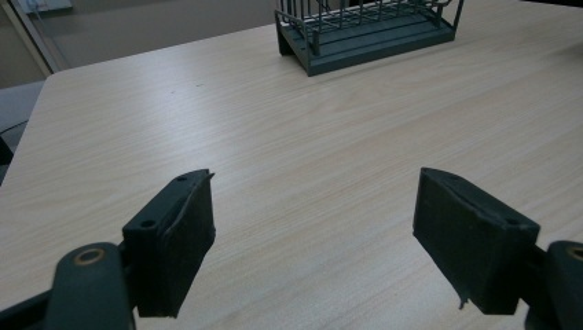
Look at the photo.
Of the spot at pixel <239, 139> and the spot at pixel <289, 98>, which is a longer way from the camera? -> the spot at pixel <289, 98>
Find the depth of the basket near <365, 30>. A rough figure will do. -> 17in
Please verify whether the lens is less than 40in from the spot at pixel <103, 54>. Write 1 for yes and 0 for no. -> 0
